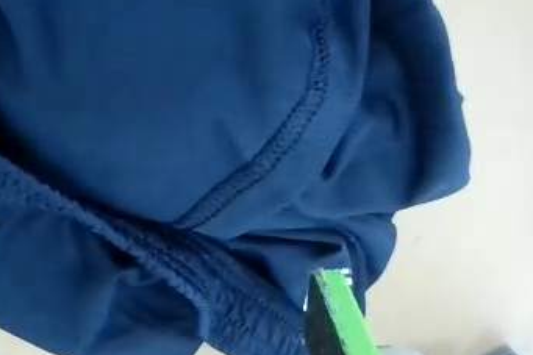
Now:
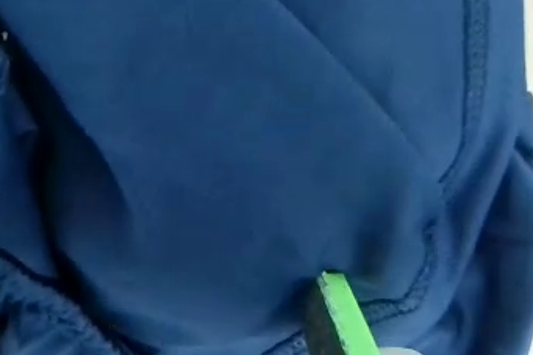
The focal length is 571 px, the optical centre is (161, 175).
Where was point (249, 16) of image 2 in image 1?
out of view
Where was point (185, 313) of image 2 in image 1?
[120, 126]
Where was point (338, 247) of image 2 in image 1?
[230, 39]
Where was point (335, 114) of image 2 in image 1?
out of view
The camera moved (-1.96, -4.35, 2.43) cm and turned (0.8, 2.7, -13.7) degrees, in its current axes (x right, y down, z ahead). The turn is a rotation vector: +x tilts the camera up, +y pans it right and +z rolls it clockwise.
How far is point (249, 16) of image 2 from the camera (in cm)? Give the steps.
Match in image 1: out of view, so can't triangulate
Depth by eye ~ 9.4 cm
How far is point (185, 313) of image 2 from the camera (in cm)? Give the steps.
Match in image 1: (120, 126)
Lens distortion: small
Corrected for the turn = (120, 126) rotated by (-0.8, -2.7, 13.7) degrees = (105, 122)
Parallax in y = 122 - 313 = -191 px
Pixels from centre = 122 - 175 = -53 px
Depth = (focal length * move down - pixels from centre * move ahead) / parallax = (571 * (-4.35) - (-53) * 2.43) / (-191) = (-2483.85 - (-128.79)) / (-191) = -2355.06 / (-191) = 12.3 cm
